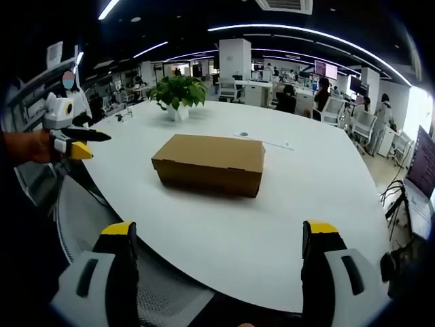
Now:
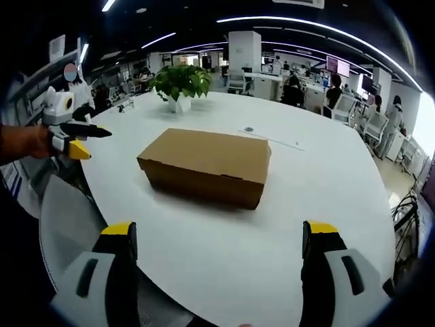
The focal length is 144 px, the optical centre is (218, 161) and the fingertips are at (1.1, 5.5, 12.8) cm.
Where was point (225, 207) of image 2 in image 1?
[230, 196]
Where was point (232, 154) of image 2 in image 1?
[233, 153]
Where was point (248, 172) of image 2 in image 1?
[248, 165]
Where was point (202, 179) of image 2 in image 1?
[210, 173]
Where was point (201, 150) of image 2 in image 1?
[207, 150]
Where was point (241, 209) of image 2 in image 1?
[243, 197]
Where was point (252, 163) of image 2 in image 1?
[250, 159]
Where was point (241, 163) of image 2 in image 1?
[242, 159]
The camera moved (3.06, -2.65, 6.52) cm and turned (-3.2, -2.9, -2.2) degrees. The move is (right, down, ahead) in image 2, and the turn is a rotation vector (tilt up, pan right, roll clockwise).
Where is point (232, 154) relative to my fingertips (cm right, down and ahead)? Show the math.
Match in image 1: (233, 153)
Lens distortion: small
Corrected for the turn = (233, 153) rotated by (3.2, 2.9, 2.2) degrees = (241, 146)
Parallax in x = 241 - 232 = 9 px, too small to triangulate
Estimated depth: about 30.8 cm
Right of the camera: about 3.0 cm
Down from the camera: about -1.3 cm
From the fingertips = (right, down, depth) - fingertips = (3.0, -1.3, 30.8) - (1.1, 5.5, 12.8) = (1.9, -6.8, 18.0) cm
If I closed now, would that point be between the fingertips? no
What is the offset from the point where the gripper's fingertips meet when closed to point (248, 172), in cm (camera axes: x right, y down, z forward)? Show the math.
Match in image 1: (248, 165)
Lens distortion: small
Corrected for the turn = (248, 165) rotated by (3.2, 2.9, 2.2) degrees = (256, 158)
Parallax in y = 158 - 172 = -14 px
Pixels from centre = 158 - 161 = -3 px
Depth = (focal length * move down - pixels from centre * move ahead) / parallax = (144 * (-2.65) - (-3) * 6.52) / (-14) = (-381.6 - (-19.56)) / (-14) = -362.04 / (-14) = 25.9 cm
Right of the camera = (x - centre x) * depth / focal length = (248 - 218) * 25.9 / 144 = 5.4 cm
Down from the camera = (y - centre y) * depth / focal length = (172 - 161) * 25.9 / 144 = 2.0 cm
From the fingertips = (right, down, depth) - fingertips = (5.4, 2.0, 25.9) - (1.1, 5.5, 12.8) = (4.3, -3.5, 13.1) cm
If I closed now, would that point be between the fingertips? no
